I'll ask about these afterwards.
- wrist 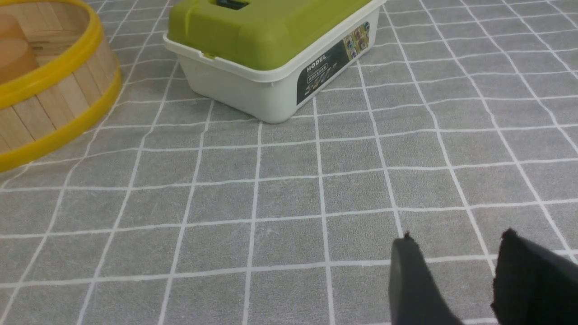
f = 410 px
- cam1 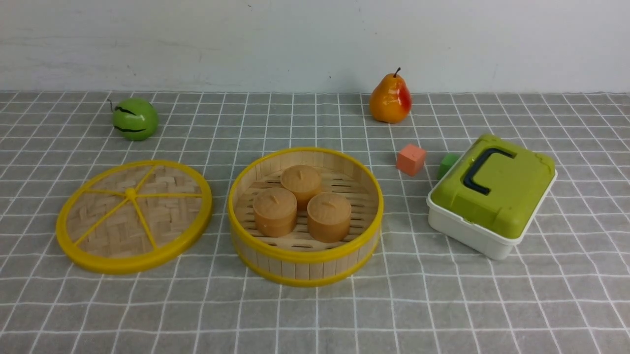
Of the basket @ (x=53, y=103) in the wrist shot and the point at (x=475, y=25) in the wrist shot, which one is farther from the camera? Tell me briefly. Farther: the point at (x=475, y=25) in the wrist shot
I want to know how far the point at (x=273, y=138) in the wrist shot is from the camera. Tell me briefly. About 0.367 meters from the camera.
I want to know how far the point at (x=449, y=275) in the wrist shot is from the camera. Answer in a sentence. I'd estimate 0.250 meters.
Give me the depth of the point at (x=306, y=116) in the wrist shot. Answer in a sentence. I'd estimate 0.388 meters.
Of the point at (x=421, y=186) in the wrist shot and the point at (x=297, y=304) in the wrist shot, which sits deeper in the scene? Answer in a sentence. The point at (x=421, y=186) in the wrist shot is farther.
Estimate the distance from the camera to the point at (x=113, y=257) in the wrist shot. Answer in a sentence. That's 0.287 meters.
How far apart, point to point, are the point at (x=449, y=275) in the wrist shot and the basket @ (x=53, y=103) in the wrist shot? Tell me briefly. roughly 0.352 meters
